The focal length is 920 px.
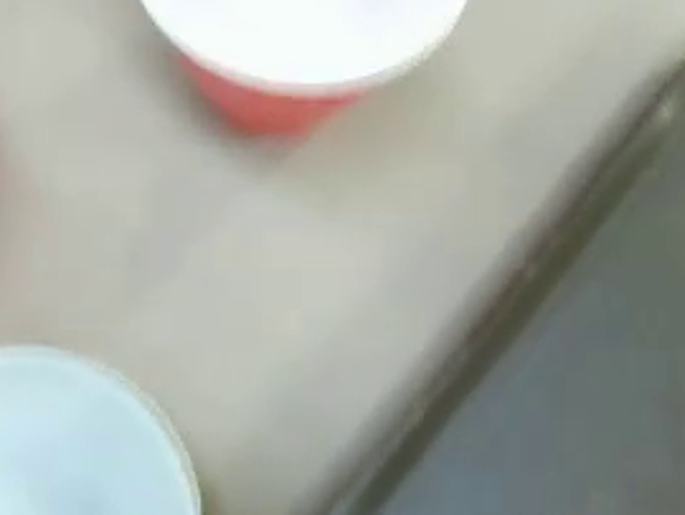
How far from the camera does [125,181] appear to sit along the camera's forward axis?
34.0cm

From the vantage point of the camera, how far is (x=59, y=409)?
0.320 meters

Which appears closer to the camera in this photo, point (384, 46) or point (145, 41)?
point (384, 46)

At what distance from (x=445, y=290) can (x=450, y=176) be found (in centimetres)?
4.5

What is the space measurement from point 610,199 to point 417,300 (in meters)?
0.090

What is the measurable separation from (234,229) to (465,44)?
0.121m

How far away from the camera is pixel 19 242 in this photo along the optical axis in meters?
0.330

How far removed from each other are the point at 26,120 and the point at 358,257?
5.46 inches

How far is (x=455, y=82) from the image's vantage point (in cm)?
36.4

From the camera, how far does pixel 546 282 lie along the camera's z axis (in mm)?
351

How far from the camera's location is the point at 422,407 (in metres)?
0.334

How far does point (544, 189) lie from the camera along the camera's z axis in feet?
1.185

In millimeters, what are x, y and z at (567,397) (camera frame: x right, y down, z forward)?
(87, 53, 346)

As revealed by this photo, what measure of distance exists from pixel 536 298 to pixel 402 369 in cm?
6.0

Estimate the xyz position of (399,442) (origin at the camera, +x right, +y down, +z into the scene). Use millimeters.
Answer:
(21, 67, 331)

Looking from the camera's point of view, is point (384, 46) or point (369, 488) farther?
point (369, 488)

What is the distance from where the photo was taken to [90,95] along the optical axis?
13.52 inches

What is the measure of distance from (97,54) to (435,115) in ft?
0.441

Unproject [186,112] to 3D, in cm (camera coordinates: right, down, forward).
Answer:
(-6.0, -5.6, 34.7)

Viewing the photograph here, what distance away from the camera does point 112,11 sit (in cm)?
35.0
